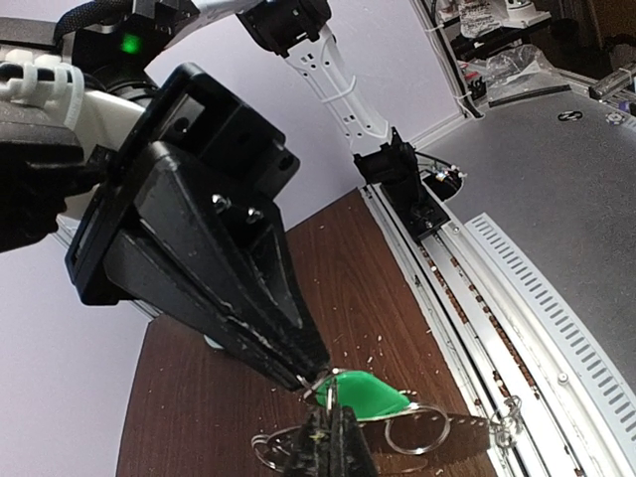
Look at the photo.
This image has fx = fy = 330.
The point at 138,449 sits 523 millimetres from the camera.
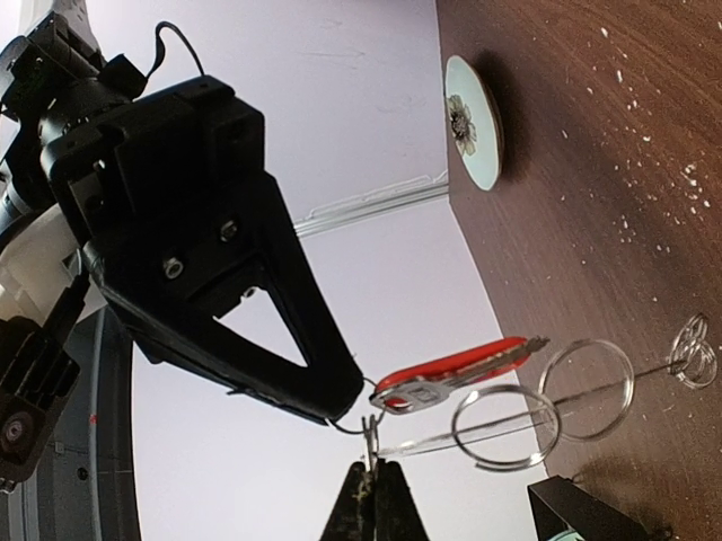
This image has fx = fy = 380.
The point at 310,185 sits 871 millimetres from the camera.
